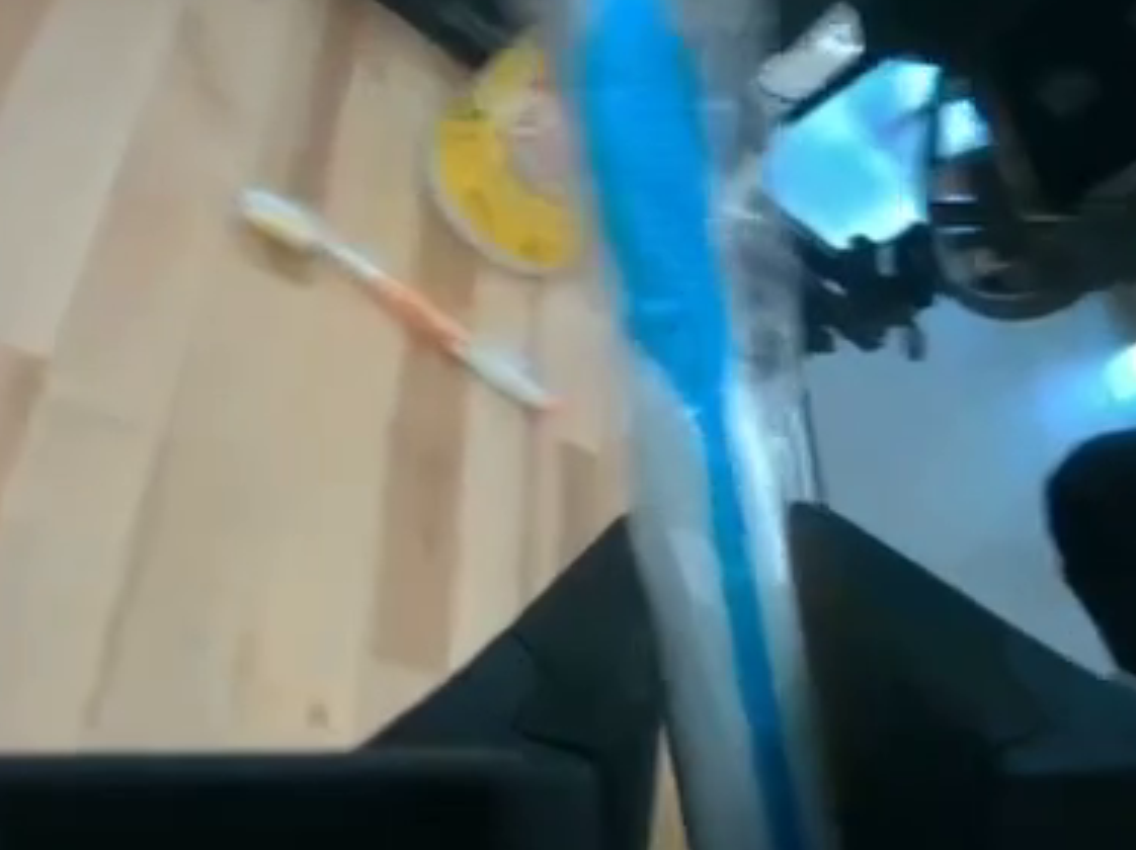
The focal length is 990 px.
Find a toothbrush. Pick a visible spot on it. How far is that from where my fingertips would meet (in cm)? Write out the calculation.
Where the fingertips would meet: at (732, 533), depth ≈ 11.0 cm
Toothbrush: at (280, 217), depth ≈ 43.0 cm
Forward = object depth − fingertip depth = 43.0 − 11.0 = 32.0 cm
Right of the fingertips ≈ -16.8 cm
Down from the fingertips ≈ -8.2 cm
Distance = √(forward² + right² + down²) = √(32.0² + (-16.8)² + (-8.2)²) = 37.1 cm
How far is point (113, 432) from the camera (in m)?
0.34
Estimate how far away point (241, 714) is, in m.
0.33
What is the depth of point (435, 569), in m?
0.42
